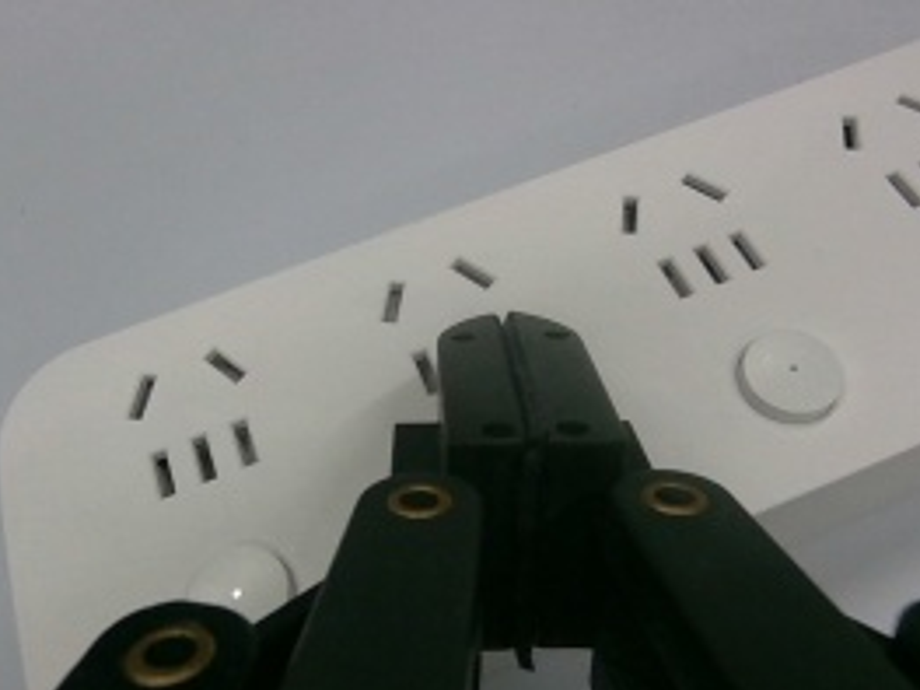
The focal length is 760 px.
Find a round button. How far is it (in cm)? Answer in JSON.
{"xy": [788, 376], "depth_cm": 11.1}
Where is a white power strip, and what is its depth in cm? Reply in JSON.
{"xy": [865, 274], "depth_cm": 11.9}
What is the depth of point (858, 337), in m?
0.114
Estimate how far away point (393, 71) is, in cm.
19.4
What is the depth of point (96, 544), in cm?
10.9
